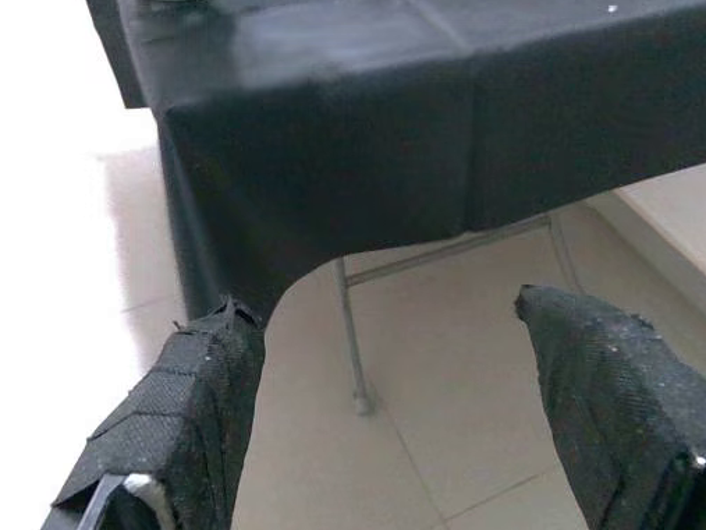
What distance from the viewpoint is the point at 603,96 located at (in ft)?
1.23

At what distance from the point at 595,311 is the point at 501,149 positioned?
30.6 centimetres

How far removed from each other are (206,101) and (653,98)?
0.30 meters

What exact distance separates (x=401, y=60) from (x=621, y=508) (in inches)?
11.47

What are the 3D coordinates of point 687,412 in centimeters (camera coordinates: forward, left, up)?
(6.3, -3.8, -1.7)

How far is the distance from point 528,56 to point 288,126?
0.495 ft

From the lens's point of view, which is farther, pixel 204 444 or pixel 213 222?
pixel 213 222

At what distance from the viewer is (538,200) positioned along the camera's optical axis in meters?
0.41

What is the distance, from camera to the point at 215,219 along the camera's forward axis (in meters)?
0.31

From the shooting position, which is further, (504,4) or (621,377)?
(504,4)

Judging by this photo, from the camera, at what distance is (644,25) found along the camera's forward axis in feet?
1.16

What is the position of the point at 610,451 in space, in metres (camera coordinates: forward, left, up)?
(0.072, -0.033, -0.024)

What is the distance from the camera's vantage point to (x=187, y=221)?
0.30 meters

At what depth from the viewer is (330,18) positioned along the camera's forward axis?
35.2cm

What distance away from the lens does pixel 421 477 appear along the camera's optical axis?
0.90 metres

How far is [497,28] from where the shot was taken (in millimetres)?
347

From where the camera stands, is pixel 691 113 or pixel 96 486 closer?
pixel 96 486
